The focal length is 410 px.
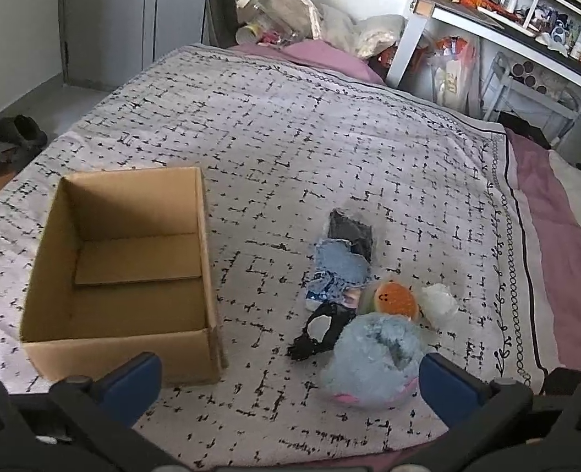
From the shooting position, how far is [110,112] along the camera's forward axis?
630 mm

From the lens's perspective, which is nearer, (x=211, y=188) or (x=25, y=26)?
(x=211, y=188)

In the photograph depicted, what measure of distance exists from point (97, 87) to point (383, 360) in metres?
1.781

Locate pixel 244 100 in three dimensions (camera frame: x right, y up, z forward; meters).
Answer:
(-0.085, 0.247, 0.719)

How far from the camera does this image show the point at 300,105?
0.741 m

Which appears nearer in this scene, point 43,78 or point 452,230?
point 452,230

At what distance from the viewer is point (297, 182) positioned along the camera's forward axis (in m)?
0.556

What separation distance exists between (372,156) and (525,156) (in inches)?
15.87

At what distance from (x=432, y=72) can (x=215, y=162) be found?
2.912ft

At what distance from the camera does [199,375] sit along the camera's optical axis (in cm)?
31.4

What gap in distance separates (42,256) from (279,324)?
23.4 centimetres

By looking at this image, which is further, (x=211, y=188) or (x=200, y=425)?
(x=211, y=188)

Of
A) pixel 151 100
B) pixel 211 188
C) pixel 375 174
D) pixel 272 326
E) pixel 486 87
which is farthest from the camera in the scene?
pixel 486 87

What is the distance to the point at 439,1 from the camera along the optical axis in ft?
2.595

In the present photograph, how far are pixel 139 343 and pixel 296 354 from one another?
0.506 ft

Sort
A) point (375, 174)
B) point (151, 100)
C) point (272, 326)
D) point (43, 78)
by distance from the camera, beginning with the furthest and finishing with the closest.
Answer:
point (43, 78) > point (151, 100) > point (375, 174) > point (272, 326)

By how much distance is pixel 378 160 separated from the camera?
614 mm

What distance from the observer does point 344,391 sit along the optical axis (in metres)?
0.314

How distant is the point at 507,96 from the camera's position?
1250mm

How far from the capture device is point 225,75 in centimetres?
77.2

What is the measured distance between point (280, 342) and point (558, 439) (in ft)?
1.103

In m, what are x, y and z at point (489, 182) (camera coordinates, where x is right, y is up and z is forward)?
(0.353, 0.098, 0.664)

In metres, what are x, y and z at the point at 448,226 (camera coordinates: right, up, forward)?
(0.224, 0.015, 0.552)
